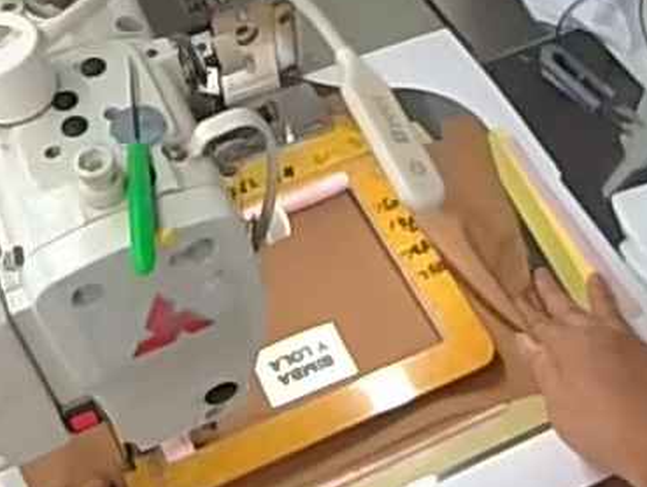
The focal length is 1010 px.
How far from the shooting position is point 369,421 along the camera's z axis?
633 millimetres

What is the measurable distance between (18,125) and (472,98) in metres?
0.433

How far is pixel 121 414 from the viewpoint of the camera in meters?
0.504

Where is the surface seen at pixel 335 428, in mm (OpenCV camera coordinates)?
(7, 113, 629)

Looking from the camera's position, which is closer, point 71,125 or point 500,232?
point 71,125

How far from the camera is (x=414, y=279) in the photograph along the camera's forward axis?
2.220 feet

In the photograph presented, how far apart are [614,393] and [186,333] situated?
0.245 metres

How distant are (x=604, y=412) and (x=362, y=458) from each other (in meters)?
0.148

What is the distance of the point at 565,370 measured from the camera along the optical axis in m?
0.596

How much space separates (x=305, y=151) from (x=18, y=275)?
344mm

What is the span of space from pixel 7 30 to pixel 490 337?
0.363 metres

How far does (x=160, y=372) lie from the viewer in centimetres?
48.3

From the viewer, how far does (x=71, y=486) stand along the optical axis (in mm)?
610

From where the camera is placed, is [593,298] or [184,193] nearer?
[184,193]

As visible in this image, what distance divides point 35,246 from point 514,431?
1.116ft

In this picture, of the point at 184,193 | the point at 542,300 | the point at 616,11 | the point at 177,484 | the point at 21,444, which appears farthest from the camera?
the point at 616,11

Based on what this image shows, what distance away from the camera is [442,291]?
0.666 m

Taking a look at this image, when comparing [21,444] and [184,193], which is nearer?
[184,193]

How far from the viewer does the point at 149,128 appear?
0.441 meters

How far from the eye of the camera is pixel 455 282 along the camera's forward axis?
66.6 centimetres

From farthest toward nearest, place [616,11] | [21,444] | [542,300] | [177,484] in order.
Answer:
[616,11] > [542,300] > [177,484] > [21,444]

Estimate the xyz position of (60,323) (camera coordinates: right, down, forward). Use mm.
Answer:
(-110, 33, 422)

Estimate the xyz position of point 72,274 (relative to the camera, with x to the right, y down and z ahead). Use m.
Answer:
(-0.103, 0.013, 0.413)
